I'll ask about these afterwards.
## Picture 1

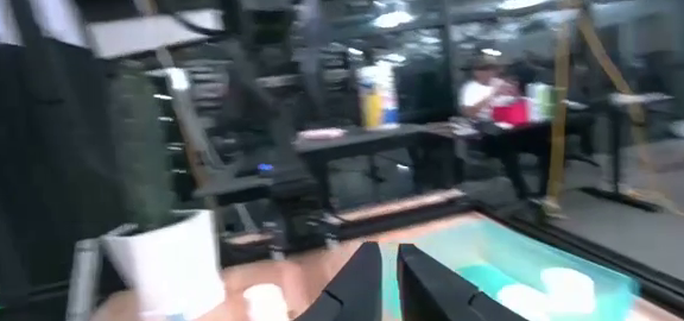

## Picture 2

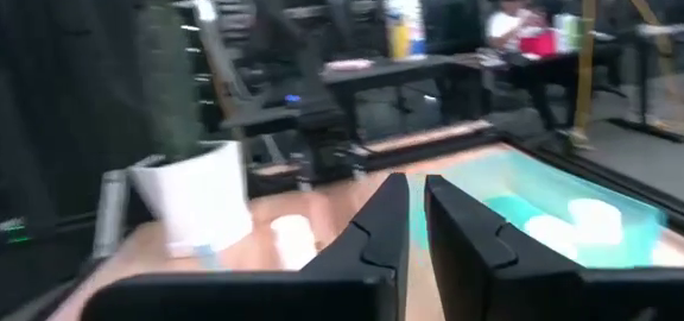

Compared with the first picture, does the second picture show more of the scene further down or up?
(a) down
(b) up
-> (a) down
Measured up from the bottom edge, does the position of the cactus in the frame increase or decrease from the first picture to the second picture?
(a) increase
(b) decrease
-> (a) increase
